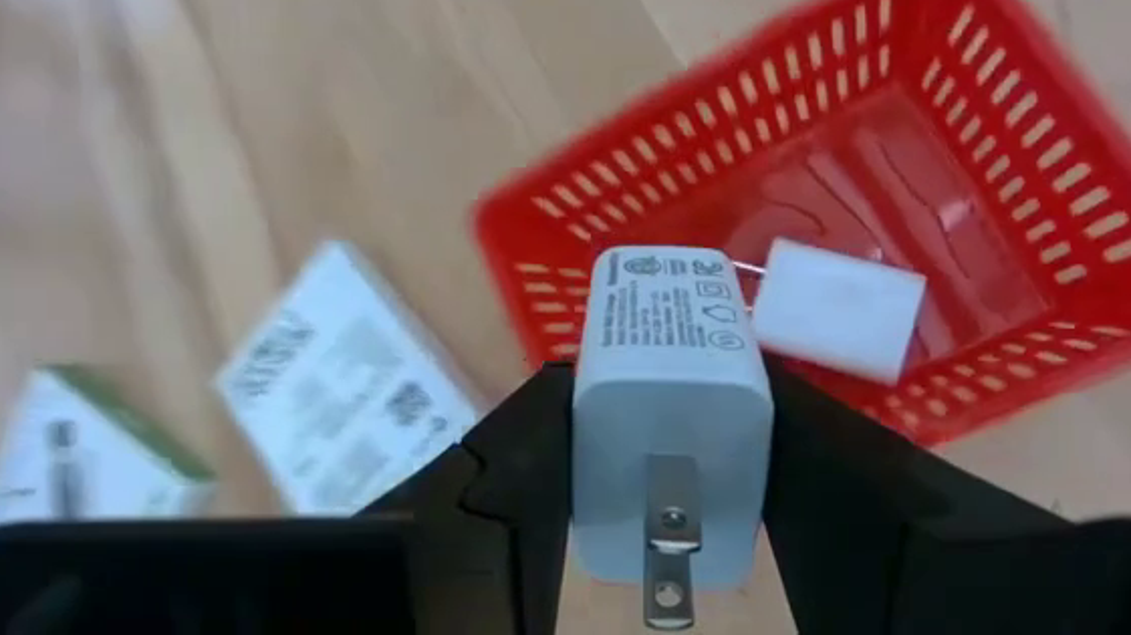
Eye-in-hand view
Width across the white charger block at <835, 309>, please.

approx. 43 millimeters

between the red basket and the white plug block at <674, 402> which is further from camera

the red basket

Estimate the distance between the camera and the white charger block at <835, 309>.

approx. 188 millimeters

